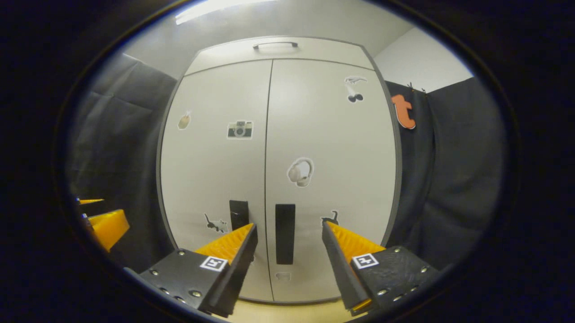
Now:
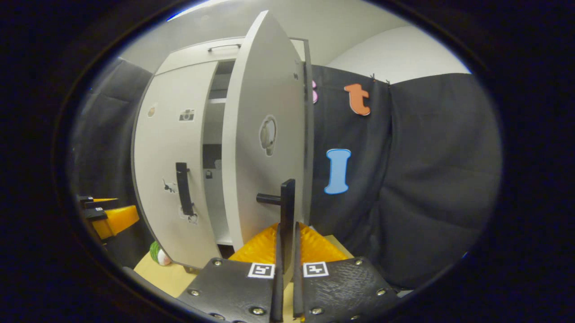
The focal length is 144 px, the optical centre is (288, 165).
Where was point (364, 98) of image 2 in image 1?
[408, 109]
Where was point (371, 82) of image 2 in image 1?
[411, 92]
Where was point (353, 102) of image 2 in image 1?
[399, 115]
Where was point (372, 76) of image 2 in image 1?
[409, 85]
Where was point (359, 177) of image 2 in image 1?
[408, 193]
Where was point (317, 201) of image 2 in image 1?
hidden
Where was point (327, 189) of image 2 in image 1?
hidden
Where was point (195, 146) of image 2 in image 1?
moved
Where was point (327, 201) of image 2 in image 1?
hidden
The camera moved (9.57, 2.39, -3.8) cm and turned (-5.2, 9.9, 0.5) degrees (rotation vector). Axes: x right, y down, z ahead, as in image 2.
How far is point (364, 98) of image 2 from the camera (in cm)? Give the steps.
Same point in image 1: (408, 109)
Lens distortion: too large to triangulate
Depth: about 46.9 cm
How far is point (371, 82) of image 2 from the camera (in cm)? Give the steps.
Same point in image 1: (411, 92)
Lens distortion: too large to triangulate
Depth: about 46.8 cm
